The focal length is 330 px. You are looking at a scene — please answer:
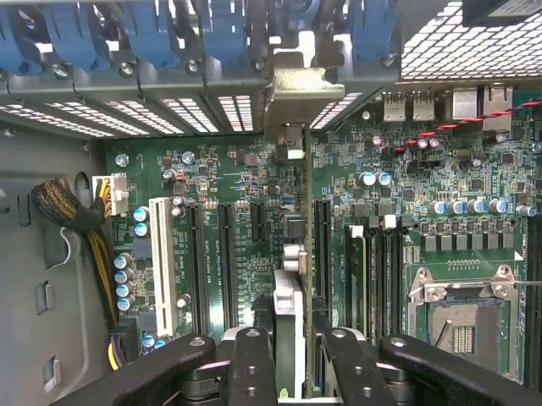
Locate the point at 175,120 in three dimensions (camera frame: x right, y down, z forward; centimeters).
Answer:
(-4.5, -4.2, 15.9)

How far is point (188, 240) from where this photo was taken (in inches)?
8.49

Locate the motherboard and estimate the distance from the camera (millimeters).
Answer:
(255,179), 215 millimeters

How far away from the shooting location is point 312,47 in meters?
0.103

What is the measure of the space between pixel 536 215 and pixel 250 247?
19.3cm

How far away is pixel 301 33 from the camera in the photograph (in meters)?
0.101

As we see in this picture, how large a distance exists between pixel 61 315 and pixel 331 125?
0.178 metres

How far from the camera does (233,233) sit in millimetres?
216

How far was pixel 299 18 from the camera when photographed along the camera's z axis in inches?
3.70

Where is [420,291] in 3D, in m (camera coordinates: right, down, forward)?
(0.101, 0.056, 0.222)

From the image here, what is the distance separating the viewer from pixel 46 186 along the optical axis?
147 millimetres

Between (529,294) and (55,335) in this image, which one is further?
(529,294)

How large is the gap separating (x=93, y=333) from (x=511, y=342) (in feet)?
0.905

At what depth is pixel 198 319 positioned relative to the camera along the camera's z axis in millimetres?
219

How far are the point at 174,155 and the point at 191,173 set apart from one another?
0.052 feet

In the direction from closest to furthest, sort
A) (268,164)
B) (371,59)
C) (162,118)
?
(371,59)
(162,118)
(268,164)

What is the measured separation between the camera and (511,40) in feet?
0.421

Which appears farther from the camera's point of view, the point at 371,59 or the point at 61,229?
the point at 61,229
